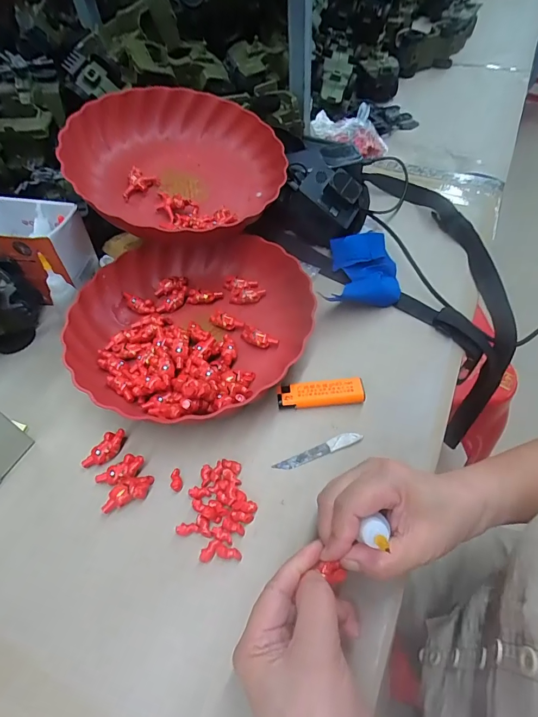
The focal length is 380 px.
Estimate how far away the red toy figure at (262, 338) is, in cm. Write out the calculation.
Opposite edges: (241, 330), (277, 346)
Physical size ≈ 4.1 cm
Size in the image = √((277 - 241)² + (346 - 330)²) = 39 px
Depth = focal length · physical size / size in the image = 380 · 4.1 / 39 = 39.9 cm
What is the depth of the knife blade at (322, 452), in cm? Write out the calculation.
Opposite edges: (274, 468), (360, 434)
Physical size ≈ 8.1 cm
Size in the image = √((360 - 274)² + (468 - 434)²) = 92 px
Depth = focal length · physical size / size in the image = 380 · 8.1 / 92 = 33.5 cm
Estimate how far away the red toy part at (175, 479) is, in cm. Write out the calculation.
Opposite edges: (176, 468), (176, 492)
Physical size ≈ 2.0 cm
Size in the image = 492 - 468 = 24 px
Depth = focal length · physical size / size in the image = 380 · 2.0 / 24 = 31.7 cm
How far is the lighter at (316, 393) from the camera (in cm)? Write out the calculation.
Opposite edges: (277, 398), (364, 390)
Physical size ≈ 8.2 cm
Size in the image = √((364 - 277)² + (398 - 390)²) = 87 px
Depth = focal length · physical size / size in the image = 380 · 8.2 / 87 = 35.8 cm
